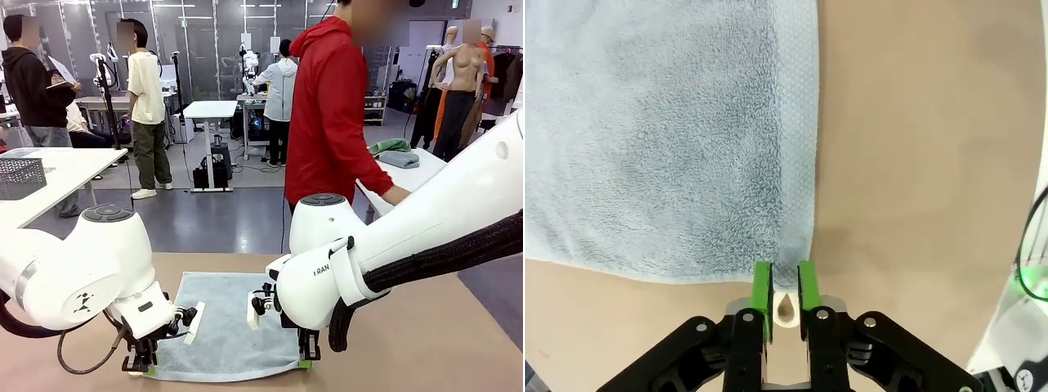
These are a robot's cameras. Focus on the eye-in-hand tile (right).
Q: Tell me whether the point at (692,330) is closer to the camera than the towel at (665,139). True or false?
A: True.
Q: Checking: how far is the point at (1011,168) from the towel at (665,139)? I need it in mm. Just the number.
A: 196
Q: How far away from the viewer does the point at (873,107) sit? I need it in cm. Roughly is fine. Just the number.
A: 13
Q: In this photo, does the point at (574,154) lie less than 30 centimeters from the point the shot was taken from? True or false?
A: True.
